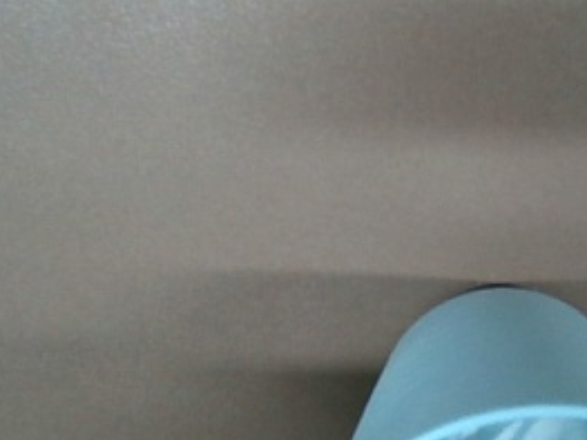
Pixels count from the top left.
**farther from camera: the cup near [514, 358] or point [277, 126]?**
point [277, 126]

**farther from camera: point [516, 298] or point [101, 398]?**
point [101, 398]

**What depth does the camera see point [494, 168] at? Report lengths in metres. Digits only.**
0.190

